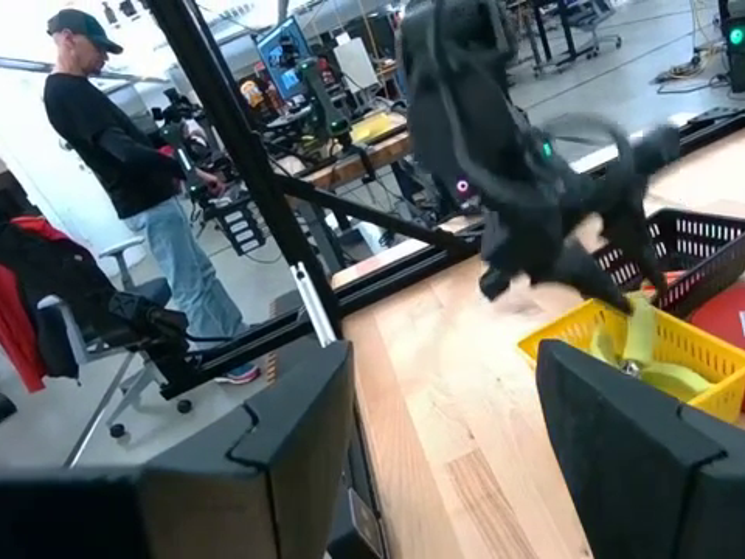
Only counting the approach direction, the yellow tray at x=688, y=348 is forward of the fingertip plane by 23.3 cm.
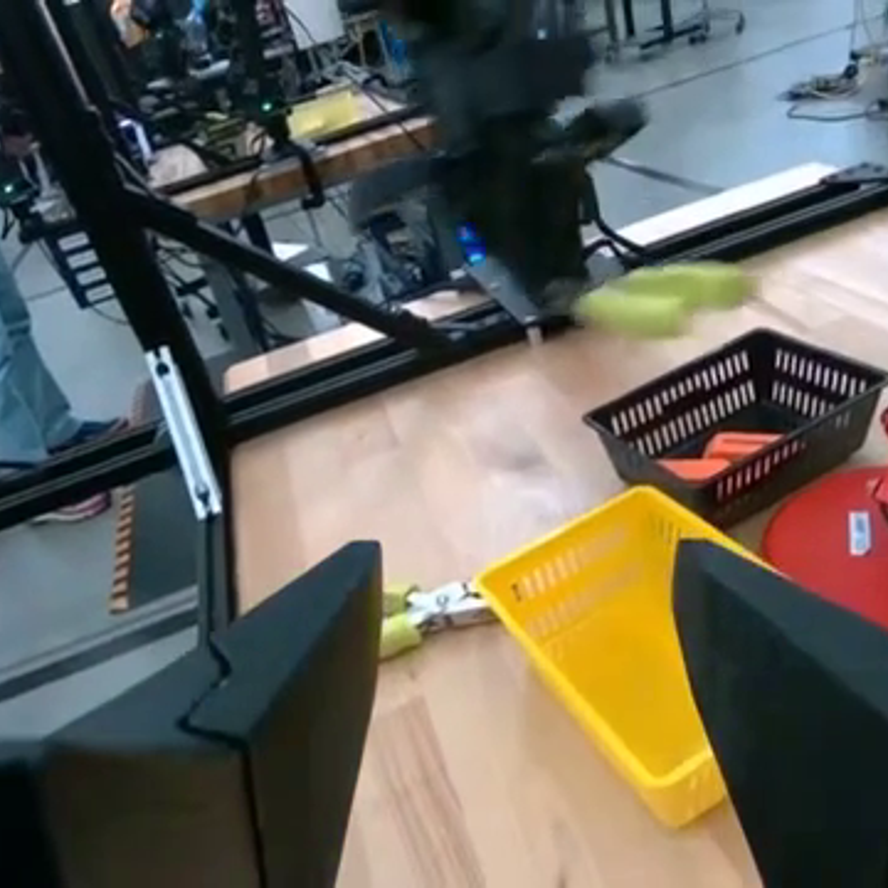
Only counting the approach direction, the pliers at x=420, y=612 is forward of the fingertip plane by 30.4 cm.
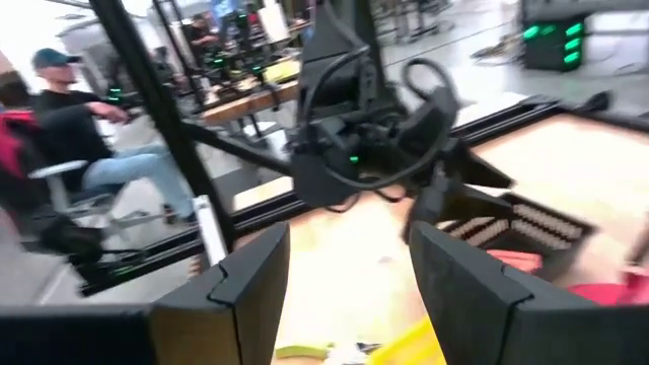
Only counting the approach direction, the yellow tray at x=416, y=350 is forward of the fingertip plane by 13.4 cm.
